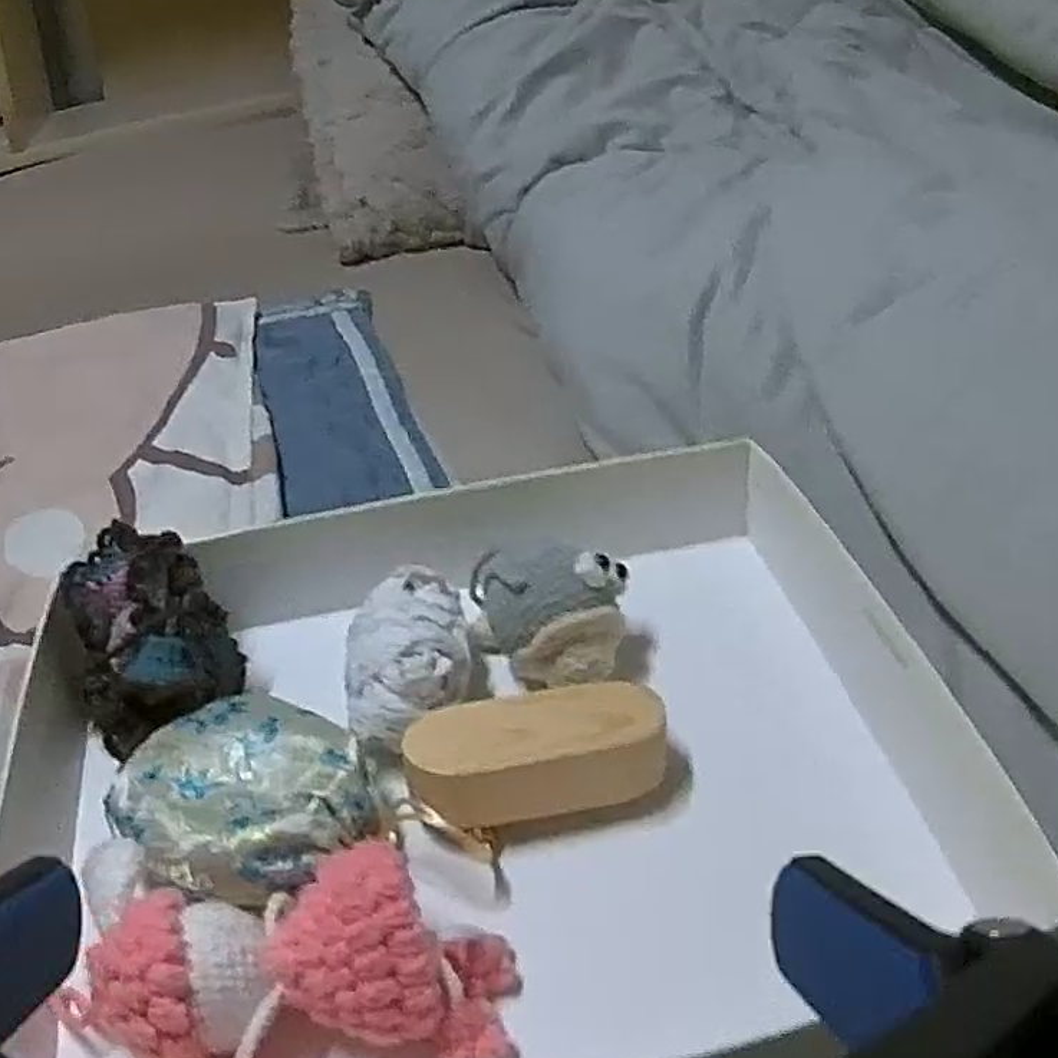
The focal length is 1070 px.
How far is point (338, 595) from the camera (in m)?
0.47
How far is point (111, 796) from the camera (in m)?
0.36
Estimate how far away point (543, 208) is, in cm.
66.9
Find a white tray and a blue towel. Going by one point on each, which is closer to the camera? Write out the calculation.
White tray: at (886, 652), depth ≈ 36.4 cm
Blue towel: at (333, 404), depth ≈ 62.3 cm
Comparison: 36.4 < 62.3
Answer: white tray
